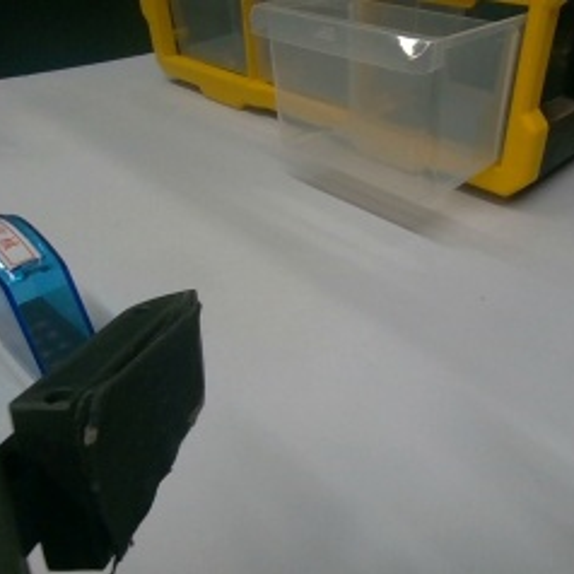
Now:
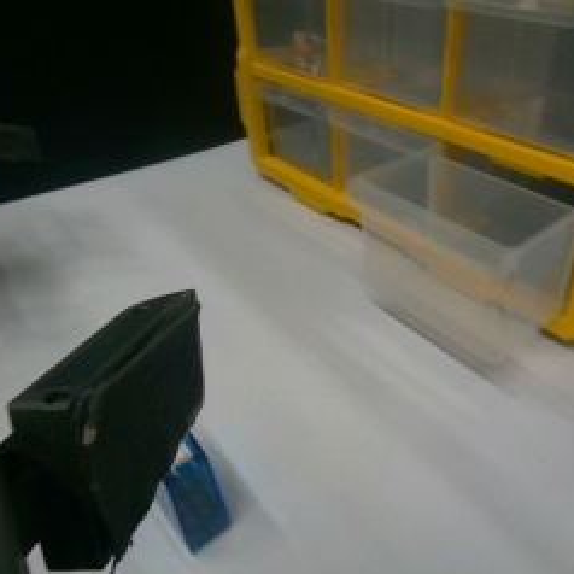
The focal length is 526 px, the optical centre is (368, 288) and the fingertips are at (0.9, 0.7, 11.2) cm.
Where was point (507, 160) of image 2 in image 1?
out of view
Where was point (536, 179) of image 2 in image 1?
[466, 8]
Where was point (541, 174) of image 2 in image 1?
[471, 4]
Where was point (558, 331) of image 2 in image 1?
[494, 186]
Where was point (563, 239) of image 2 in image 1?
[496, 73]
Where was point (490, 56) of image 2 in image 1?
out of view
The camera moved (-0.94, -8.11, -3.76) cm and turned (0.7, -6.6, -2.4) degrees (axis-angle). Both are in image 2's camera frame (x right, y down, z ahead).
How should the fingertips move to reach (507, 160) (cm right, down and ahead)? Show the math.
In image 1: out of view, so can't triangulate
Depth ~ 32.6 cm
Right of the camera = (x - centre x) * depth / focal length = (507 - 368) * 32.6 / 526 = 8.6 cm
Down from the camera = (y - centre y) * depth / focal length = (160 - 288) * 32.6 / 526 = -7.9 cm
From the fingertips = (right, down, depth) - fingertips = (8.6, -7.9, 32.6) - (0.9, 0.7, 11.2) = (7.7, -8.6, 21.4) cm
Between the fingers? no
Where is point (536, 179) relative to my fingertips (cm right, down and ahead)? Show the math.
In image 1: (466, 8)
Lens distortion: small
Corrected for the turn = (466, 8) rotated by (-0.7, 6.6, 2.4) degrees = (541, 14)
Parallax in y = 14 - 179 = -165 px
Pixels from centre = 14 - 288 = -274 px
Depth = (focal length * move down - pixels from centre * move ahead) / parallax = (526 * (-8.11) - (-274) * (-3.76)) / (-165) = (-4265.86 - 1030.24) / (-165) = -5296.1 / (-165) = 32.1 cm
Right of the camera = (x - centre x) * depth / focal length = (536 - 368) * 32.1 / 526 = 10.3 cm
Down from the camera = (y - centre y) * depth / focal length = (179 - 288) * 32.1 / 526 = -6.7 cm
From the fingertips = (right, down, depth) - fingertips = (10.3, -6.7, 32.1) - (0.9, 0.7, 11.2) = (9.4, -7.4, 20.9) cm
Between the fingers? no
